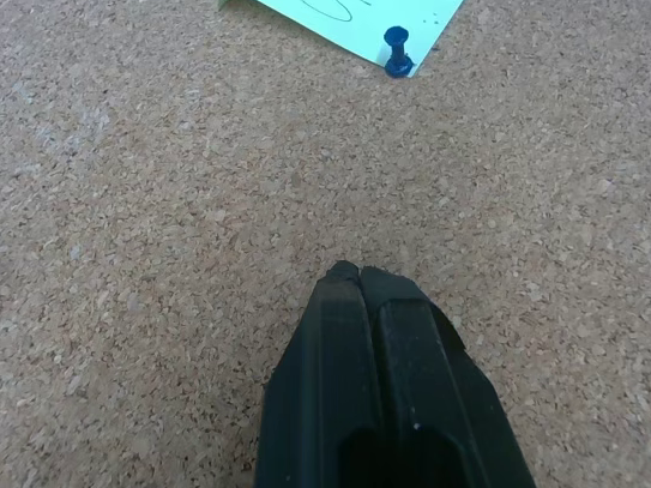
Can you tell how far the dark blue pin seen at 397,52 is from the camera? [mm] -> 137
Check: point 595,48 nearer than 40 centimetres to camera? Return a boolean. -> True
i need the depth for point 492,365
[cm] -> 10.0
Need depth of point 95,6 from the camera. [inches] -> 6.4
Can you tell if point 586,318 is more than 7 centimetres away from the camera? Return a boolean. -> True
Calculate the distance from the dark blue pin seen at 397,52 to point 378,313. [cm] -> 9.1
